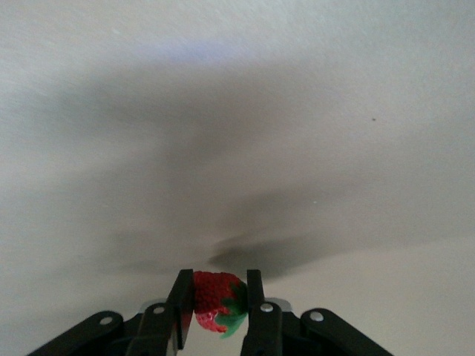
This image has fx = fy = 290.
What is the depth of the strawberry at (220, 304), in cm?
14.3
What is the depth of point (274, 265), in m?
0.180
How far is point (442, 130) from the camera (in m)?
0.141
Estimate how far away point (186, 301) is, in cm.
13.5
